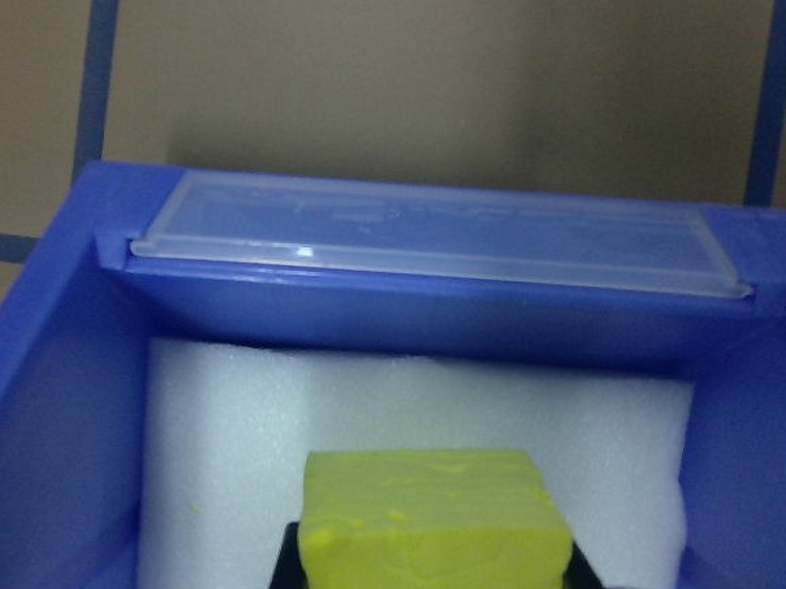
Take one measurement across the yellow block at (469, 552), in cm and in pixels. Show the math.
Real size ≈ 5.6 cm
Endpoints: (301, 552), (570, 552)
Size in the image = 570 - 301 = 269 px
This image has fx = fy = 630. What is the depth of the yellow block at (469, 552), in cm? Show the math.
Distance from the camera = focal length * real size / size in the image = 630 * 5.6 / 269 = 13.1 cm
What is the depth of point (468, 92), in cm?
23.0
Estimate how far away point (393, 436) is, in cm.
20.8
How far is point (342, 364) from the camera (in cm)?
20.7
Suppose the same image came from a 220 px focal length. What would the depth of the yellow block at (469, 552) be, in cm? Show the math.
Distance from the camera = focal length * real size / size in the image = 220 * 5.6 / 269 = 4.6 cm
